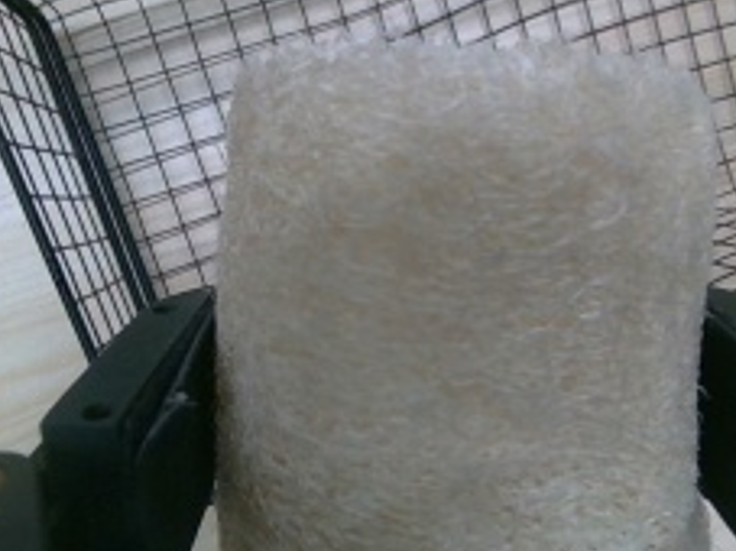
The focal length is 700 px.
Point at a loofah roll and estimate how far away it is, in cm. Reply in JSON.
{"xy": [465, 247], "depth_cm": 6.7}
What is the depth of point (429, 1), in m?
0.25
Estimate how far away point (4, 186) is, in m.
0.23
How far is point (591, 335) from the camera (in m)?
0.07
